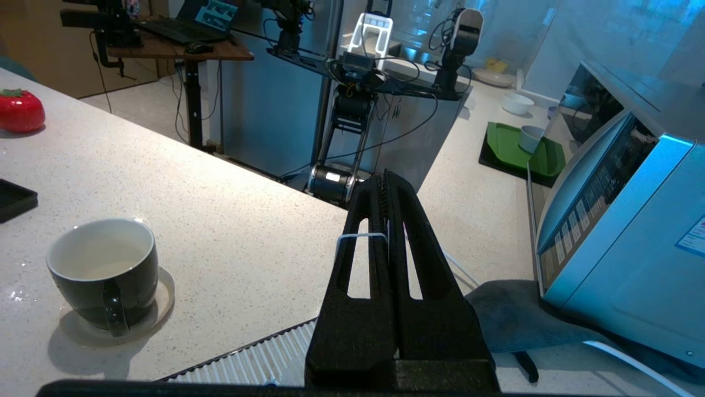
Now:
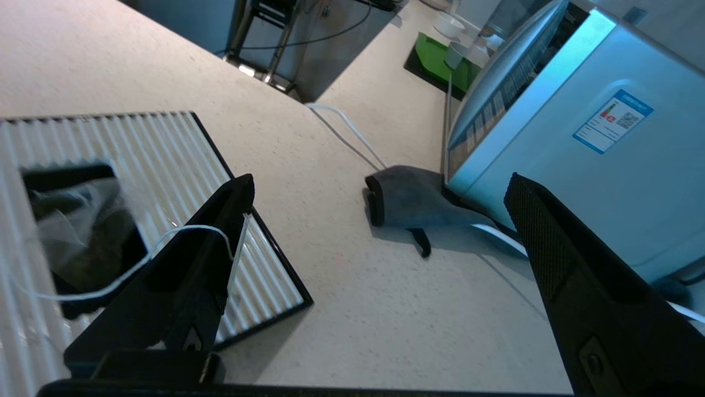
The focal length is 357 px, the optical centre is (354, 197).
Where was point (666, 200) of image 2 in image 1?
out of view
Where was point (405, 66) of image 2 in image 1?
[480, 161]
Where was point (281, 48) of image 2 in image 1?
[361, 152]
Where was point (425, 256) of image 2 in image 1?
[533, 381]
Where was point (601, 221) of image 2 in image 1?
out of view
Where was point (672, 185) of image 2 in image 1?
out of view
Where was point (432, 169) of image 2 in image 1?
[524, 275]
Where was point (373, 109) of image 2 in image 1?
[455, 217]
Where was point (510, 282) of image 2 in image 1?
out of view
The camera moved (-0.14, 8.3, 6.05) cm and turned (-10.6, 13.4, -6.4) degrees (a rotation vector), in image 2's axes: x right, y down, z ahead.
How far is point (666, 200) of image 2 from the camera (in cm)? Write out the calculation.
Match in image 1: out of view, so can't triangulate
Depth: about 47.6 cm
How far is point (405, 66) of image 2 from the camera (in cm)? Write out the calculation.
Match in image 1: (480, 161)
Lens distortion: small
With the camera's turn undone = (480, 161) rotated by (10.6, -13.4, 6.4) degrees = (401, 106)
Shift in y = 106 - 66 = 40 px
Pixels from centre = 106 - 197 = -91 px
Depth = (focal length * move down - pixels from centre * move ahead) / shift = (357 * 8.3 - (-91) * 6.05) / 40 = (2963.1 - (-550.55)) / 40 = 3513.65 / 40 = 87.8 cm
